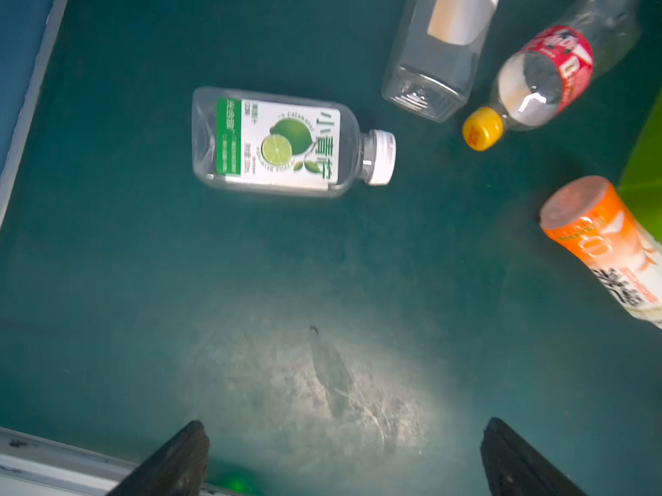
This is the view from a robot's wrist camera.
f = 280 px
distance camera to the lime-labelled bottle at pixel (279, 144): 225 mm
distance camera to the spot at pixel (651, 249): 236 mm
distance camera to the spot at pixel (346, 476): 278 mm
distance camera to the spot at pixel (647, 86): 293 mm
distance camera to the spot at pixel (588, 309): 296 mm
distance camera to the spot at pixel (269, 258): 263 mm
